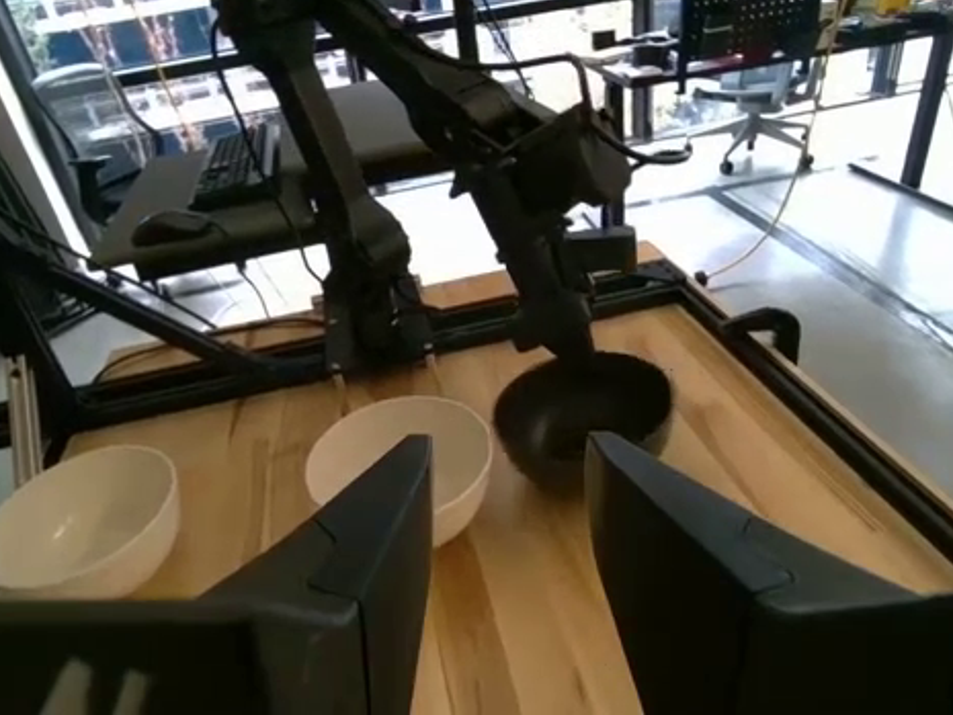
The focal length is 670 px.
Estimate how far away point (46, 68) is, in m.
3.123
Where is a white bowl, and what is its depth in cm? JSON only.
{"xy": [74, 541], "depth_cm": 56.8}
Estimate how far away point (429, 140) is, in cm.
56.3
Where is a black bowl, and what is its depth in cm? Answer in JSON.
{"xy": [566, 400], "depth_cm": 61.1}
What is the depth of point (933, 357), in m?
2.014
